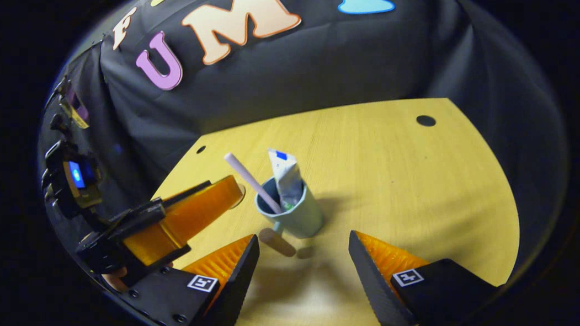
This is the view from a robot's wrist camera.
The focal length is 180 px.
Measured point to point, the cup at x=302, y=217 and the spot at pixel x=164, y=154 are 1021 mm apart.
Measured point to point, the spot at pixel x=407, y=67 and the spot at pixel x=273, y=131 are 524 mm apart.
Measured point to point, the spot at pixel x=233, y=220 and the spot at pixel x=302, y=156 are 238 mm apart.
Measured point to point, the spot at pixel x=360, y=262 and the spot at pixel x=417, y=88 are 624 mm apart.
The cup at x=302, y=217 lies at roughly 229 mm from the camera.
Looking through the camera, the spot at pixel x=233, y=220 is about 354 mm away.
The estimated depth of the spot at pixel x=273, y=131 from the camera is 599 mm.
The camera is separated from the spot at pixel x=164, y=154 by 878 mm.
